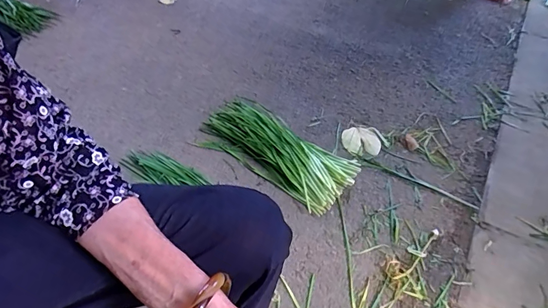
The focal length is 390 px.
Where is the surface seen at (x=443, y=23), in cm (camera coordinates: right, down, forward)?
(61.9, -47.7, 143.0)

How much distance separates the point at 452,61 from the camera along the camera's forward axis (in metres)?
1.279

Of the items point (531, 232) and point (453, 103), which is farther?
point (453, 103)

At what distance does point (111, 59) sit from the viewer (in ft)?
4.447

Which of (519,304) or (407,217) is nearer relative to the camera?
(519,304)

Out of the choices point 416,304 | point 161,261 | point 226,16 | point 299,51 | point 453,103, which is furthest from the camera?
point 226,16

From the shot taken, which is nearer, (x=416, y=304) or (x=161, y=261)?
(x=161, y=261)

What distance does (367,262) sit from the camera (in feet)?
2.643

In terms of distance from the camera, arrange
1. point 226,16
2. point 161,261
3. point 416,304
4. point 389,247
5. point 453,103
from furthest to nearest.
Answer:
1. point 226,16
2. point 453,103
3. point 389,247
4. point 416,304
5. point 161,261

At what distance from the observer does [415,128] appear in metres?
1.084

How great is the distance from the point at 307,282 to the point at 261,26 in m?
1.072

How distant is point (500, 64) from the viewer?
1.289 meters

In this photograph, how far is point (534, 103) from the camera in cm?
115.4

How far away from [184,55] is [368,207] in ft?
2.773

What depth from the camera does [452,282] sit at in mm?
782

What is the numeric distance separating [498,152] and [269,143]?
2.000ft

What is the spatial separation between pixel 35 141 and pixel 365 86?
1072 mm

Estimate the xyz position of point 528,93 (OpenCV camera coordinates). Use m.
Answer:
(0.770, -0.183, 1.186)

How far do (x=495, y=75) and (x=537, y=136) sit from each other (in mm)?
263

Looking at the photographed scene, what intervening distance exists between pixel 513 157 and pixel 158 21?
1.311m

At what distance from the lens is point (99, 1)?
168.4 centimetres

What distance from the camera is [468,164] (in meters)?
1.001

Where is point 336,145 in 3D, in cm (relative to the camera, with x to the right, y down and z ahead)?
(16.5, -2.2, 103.6)
